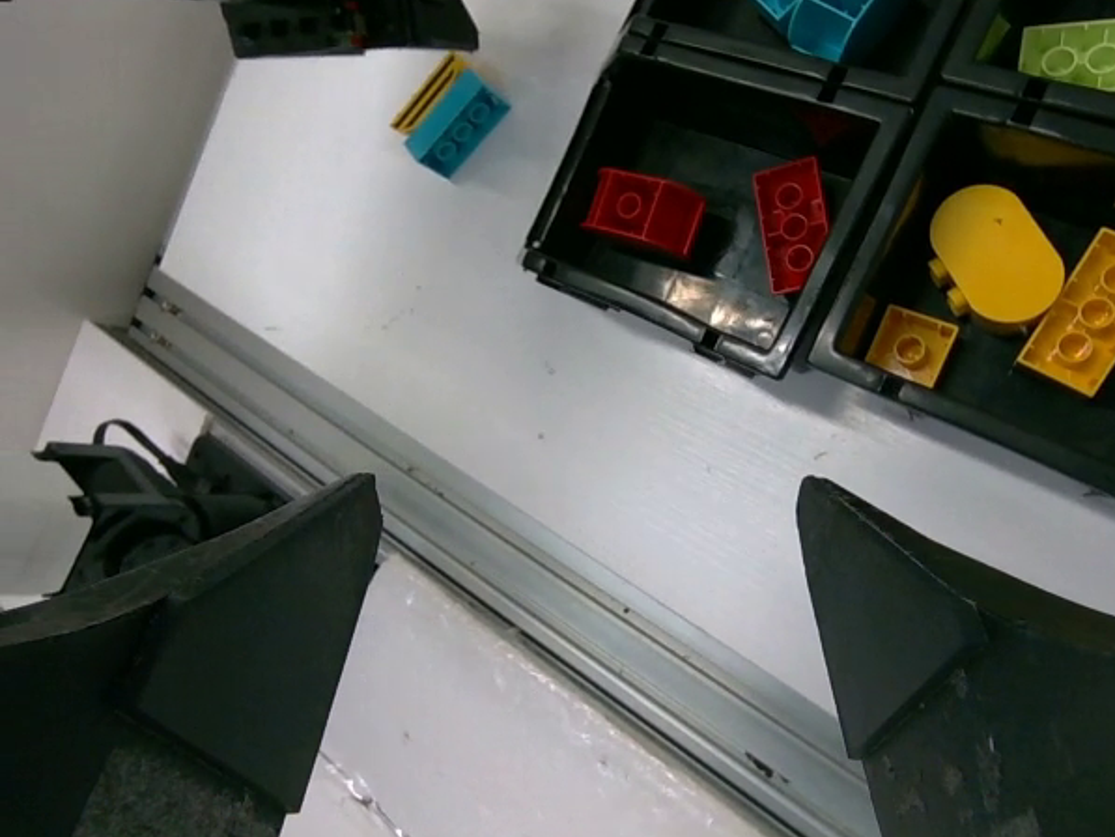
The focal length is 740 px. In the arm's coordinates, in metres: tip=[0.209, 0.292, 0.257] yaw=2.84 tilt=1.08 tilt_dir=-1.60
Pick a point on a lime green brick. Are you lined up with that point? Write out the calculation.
Lime green brick: at (1102, 55)
Spot straight below the gripper: (828, 502)
Offset right in the image ~ 0.127 m
Offset up in the image ~ 0.187 m
Image right, in the arm's axes = (cos(yaw), sin(yaw)) = (cos(2.84), sin(2.84)) = (-0.955, 0.297)
Image up, in the arm's axes = (-sin(yaw), cos(yaw)) = (-0.297, -0.955)
Move = offset right * image right + offset up * image up = 0.127 * (-0.955, 0.297) + 0.187 * (-0.297, -0.955) = (-0.177, -0.141) m
New position = tip + move = (0.209, 0.292) + (-0.177, -0.141) = (0.032, 0.151) m
Distance to move = sqrt((-0.177)**2 + (-0.141)**2) = 0.226 m
Lined up (within 0.02 m)? 0.226 >= 0.02, so no
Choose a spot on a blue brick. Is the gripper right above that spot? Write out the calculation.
Blue brick: at (467, 114)
Spot straight below the gripper: (828, 502)
Offset right in the image ~ -0.202 m
Offset up in the image ~ 0.240 m
Image right, in the arm's axes = (cos(yaw), sin(yaw)) = (cos(2.84), sin(2.84)) = (-0.955, 0.297)
Image up, in the arm's axes = (-sin(yaw), cos(yaw)) = (-0.297, -0.955)
Move = offset right * image right + offset up * image up = -0.202 * (-0.955, 0.297) + 0.240 * (-0.297, -0.955) = (0.122, -0.289) m
New position = tip + move = (0.209, 0.292) + (0.122, -0.289) = (0.331, 0.003) m
Distance to move = sqrt(0.122**2 + (-0.289)**2) = 0.314 m
Lined up (within 0.02 m)? 0.314 >= 0.02, so no
